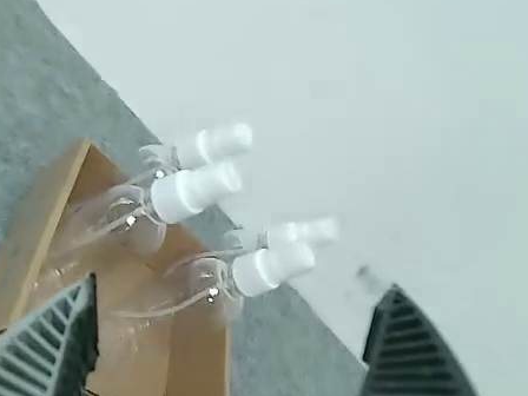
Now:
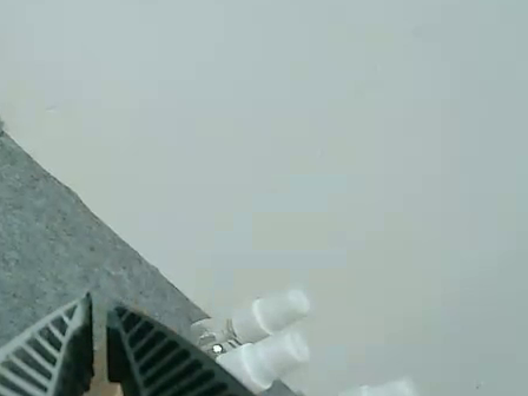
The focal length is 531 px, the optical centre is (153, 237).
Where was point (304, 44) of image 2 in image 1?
out of view
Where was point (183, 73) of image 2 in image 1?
out of view
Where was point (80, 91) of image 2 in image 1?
out of view
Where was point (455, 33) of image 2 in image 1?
out of view
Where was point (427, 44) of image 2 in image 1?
out of view
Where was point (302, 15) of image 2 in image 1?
out of view
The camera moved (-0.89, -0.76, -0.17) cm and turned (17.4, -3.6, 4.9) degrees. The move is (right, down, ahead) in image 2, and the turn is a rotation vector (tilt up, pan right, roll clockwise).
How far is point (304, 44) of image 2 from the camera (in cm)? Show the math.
In image 1: out of view, so can't triangulate
Depth by eye: about 42.2 cm
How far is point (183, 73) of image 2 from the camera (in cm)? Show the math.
In image 1: out of view, so can't triangulate
Depth by eye: about 44.7 cm
